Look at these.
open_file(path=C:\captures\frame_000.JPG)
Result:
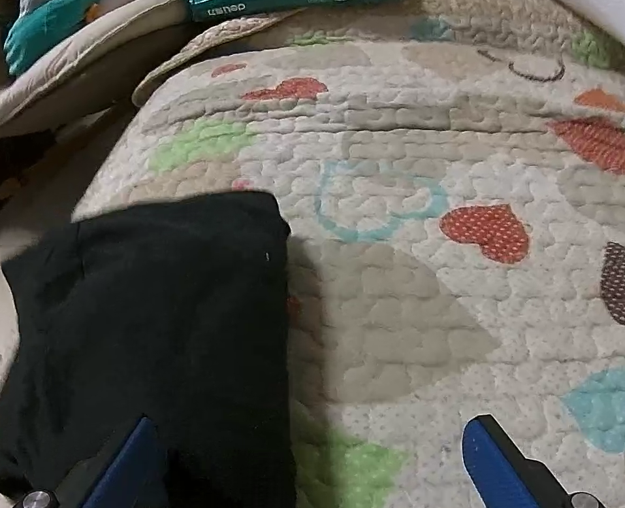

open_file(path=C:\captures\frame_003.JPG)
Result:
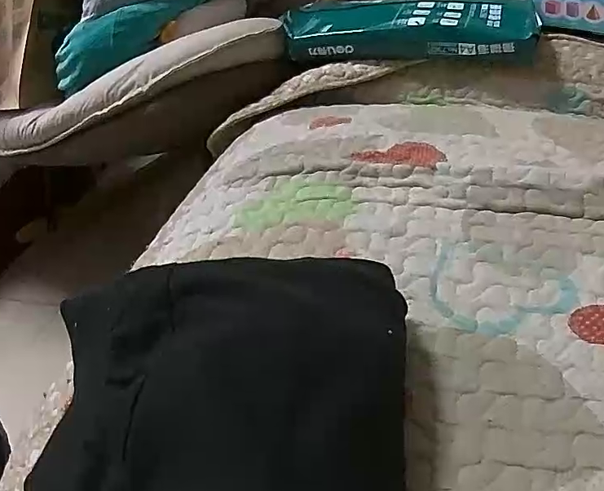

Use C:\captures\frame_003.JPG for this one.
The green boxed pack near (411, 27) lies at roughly 57.6 cm from the camera.
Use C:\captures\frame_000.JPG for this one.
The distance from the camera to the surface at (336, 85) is 40.6 cm.
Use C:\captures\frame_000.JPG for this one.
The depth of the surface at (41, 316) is 17.7 cm.
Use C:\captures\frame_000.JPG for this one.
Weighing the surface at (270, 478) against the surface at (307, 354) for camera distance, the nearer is the surface at (270, 478).
